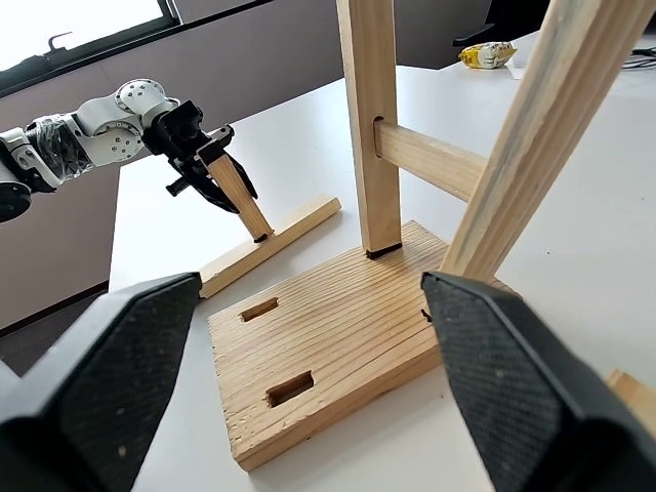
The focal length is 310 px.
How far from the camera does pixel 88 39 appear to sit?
1.04 meters

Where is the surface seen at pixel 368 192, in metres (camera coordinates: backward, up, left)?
(-0.257, 0.059, -0.039)

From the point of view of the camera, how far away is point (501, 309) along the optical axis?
0.216 feet

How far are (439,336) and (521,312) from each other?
28mm

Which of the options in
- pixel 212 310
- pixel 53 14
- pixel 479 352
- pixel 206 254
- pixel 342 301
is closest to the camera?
pixel 479 352

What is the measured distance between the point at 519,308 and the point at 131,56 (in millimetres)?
1368

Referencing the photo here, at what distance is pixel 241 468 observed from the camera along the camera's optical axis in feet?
0.70

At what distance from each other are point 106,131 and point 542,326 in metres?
0.43

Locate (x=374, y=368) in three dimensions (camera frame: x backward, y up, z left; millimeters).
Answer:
(-216, -73, -37)

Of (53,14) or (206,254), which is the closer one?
(206,254)

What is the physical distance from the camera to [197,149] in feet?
1.11

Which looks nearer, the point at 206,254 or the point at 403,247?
the point at 403,247

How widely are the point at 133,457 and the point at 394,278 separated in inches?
9.10

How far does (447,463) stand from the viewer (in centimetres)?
18.6

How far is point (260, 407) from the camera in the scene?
0.22 metres

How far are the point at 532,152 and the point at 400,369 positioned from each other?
0.15 meters

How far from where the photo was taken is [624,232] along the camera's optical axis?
276 millimetres

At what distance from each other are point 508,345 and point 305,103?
0.82 meters

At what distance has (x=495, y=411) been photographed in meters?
0.07

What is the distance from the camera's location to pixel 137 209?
0.56 m

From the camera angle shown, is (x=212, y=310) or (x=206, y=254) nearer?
(x=212, y=310)

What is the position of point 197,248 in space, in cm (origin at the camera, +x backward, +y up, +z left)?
(-42.4, 2.0, 16.9)

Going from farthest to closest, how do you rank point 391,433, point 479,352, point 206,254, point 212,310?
point 206,254
point 212,310
point 391,433
point 479,352
